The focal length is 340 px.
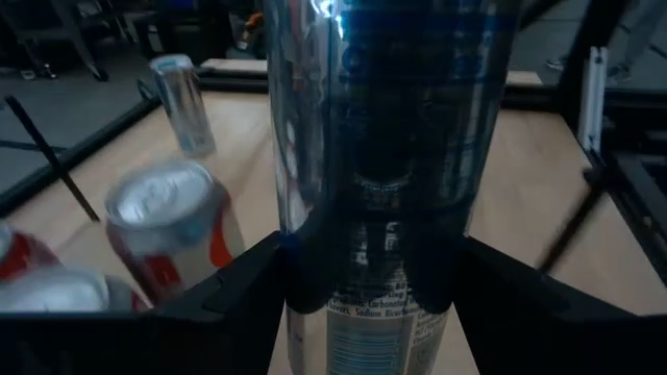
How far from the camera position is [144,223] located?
158 mm

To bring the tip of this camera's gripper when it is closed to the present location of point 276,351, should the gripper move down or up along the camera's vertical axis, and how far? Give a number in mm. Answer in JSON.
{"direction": "down", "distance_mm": 96}

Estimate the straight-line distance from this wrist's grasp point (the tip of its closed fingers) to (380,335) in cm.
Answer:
3.1

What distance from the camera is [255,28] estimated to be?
204.4 cm

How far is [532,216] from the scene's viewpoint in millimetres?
375

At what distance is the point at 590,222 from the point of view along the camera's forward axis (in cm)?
36.3

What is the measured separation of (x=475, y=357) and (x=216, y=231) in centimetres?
13.5

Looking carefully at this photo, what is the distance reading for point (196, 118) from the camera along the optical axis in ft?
1.549

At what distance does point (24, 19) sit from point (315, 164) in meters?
4.125

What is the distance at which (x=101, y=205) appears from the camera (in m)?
0.425

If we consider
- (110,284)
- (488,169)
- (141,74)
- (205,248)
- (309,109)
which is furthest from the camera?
(141,74)

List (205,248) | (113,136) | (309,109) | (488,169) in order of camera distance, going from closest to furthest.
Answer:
1. (309,109)
2. (205,248)
3. (488,169)
4. (113,136)

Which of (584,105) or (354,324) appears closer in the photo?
(354,324)

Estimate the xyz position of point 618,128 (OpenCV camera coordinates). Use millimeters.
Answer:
(457, -100, 539)

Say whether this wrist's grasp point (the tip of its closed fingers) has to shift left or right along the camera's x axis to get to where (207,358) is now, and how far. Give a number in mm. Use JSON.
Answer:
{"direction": "left", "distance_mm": 30}

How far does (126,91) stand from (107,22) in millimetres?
1027

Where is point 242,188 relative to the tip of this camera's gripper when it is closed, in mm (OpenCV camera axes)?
(-132, -22, 331)

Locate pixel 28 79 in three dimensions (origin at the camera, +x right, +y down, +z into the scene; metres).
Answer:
(-2.880, -1.040, 3.136)

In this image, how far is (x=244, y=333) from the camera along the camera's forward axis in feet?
0.220

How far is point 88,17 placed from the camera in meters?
2.981

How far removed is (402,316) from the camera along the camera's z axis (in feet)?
0.269

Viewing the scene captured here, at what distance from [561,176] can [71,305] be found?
0.494 metres

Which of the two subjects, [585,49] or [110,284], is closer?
[110,284]

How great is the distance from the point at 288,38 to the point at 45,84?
4.068 m

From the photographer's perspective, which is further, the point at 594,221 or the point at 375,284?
the point at 594,221

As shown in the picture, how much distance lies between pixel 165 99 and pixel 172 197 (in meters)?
0.336

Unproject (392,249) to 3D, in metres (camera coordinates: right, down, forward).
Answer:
(0.012, 0.013, 0.073)
